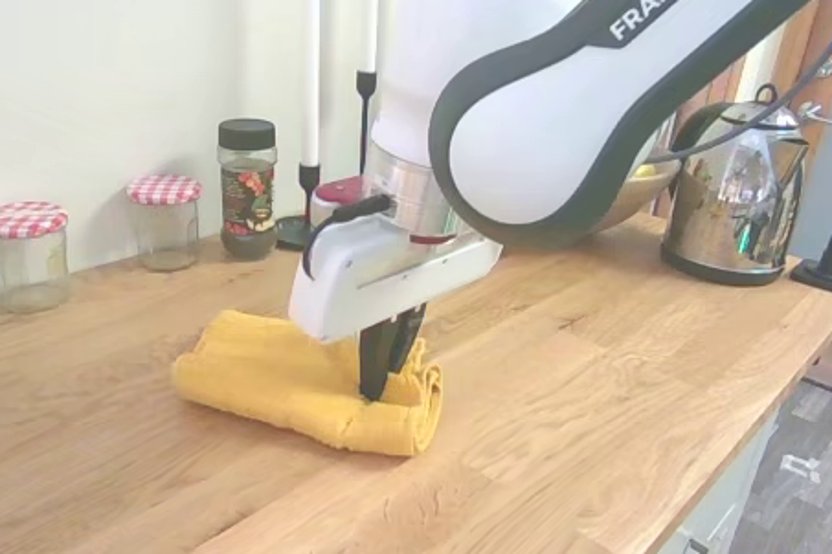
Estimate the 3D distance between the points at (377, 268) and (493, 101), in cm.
18.1
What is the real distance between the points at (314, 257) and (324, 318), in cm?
4.2
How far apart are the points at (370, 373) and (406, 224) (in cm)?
15.8
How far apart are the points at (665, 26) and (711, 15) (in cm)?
1.7
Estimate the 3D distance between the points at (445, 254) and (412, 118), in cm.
12.7
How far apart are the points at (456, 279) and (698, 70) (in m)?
0.29
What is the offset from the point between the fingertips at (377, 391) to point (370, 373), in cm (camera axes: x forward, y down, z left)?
-2.0, -1.8, 0.7
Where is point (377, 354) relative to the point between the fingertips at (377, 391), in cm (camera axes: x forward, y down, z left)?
-3.9, -3.5, 0.1
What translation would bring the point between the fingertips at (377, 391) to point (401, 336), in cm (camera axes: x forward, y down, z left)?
-3.8, -5.0, -1.7
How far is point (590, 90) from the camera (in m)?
0.31
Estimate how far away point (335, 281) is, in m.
0.46
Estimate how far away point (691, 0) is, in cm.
28.7
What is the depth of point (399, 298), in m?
0.52
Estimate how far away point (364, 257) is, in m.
0.46
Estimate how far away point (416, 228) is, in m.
0.47
